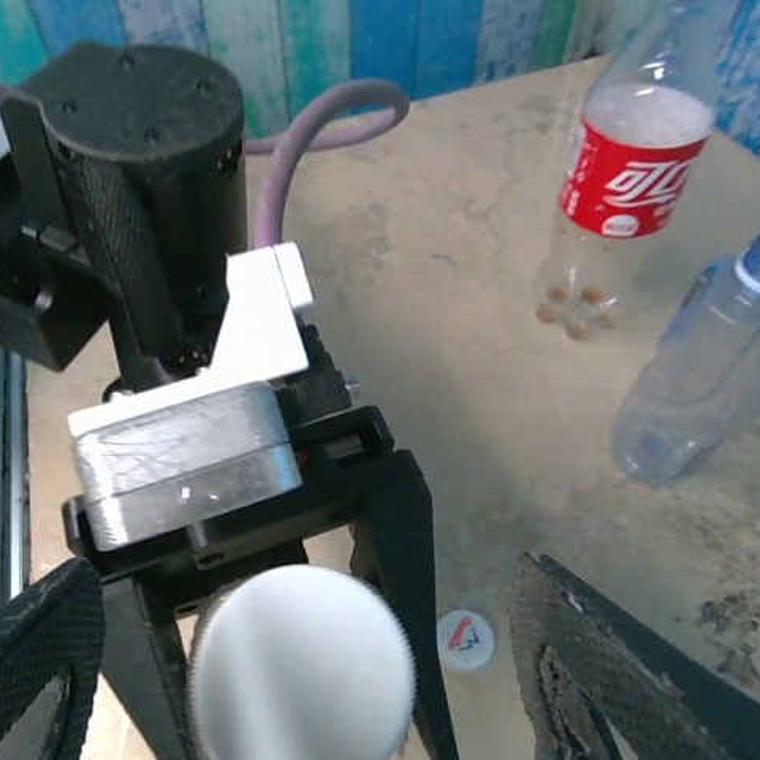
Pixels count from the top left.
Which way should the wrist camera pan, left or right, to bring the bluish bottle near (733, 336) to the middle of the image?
Right
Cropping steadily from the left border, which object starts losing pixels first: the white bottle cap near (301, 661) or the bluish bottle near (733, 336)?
The white bottle cap
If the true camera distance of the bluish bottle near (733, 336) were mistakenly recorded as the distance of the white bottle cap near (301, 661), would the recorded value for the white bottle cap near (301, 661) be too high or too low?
Too high
